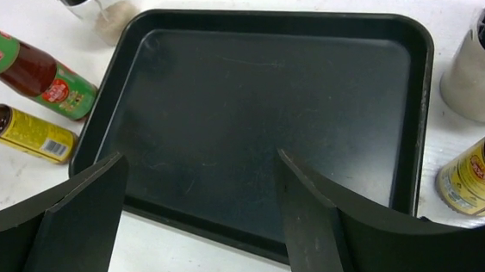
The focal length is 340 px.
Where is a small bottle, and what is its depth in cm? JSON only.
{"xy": [30, 134], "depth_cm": 35.0}
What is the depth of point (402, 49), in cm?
32.0
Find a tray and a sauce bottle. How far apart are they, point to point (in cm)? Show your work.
Tray: at (206, 90), depth ≈ 38.2 cm
Sauce bottle: at (24, 67), depth ≈ 33.2 cm
Difference across the image ≈ 18.0 cm
Depth difference = 38.2 - 33.2 = 5.0 cm
Straight-line distance = √(difference across the image² + depth difference²) = √(18.0² + 5.0²) = 18.7 cm
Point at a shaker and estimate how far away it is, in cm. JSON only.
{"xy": [463, 80], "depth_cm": 25.3}
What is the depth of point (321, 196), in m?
0.090
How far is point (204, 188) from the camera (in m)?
0.339
